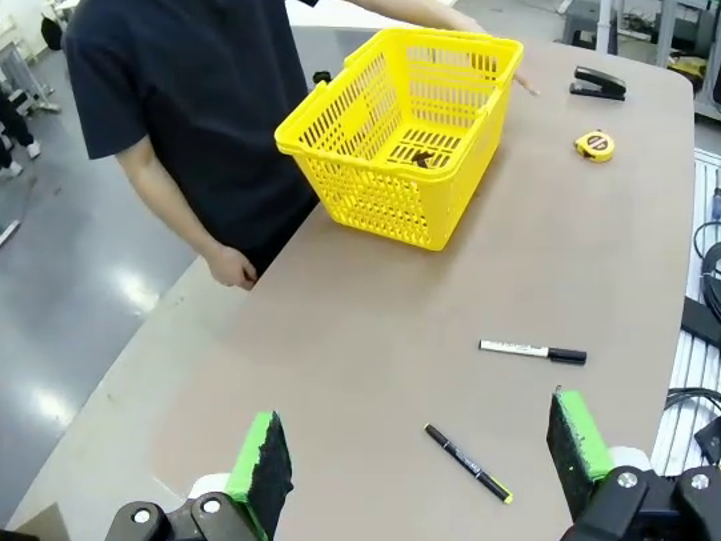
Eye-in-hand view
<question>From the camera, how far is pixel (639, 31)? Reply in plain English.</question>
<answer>Along the camera's viewing axis, pixel (639, 31) is 2.53 m out.</answer>
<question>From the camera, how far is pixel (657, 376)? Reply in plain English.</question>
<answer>Along the camera's viewing axis, pixel (657, 376) is 0.52 m out.</answer>
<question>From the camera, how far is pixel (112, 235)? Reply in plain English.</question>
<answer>Along the camera's viewing axis, pixel (112, 235) is 2.34 m out.</answer>
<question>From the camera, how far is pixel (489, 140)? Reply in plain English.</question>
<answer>Along the camera's viewing axis, pixel (489, 140) is 0.71 m out.</answer>
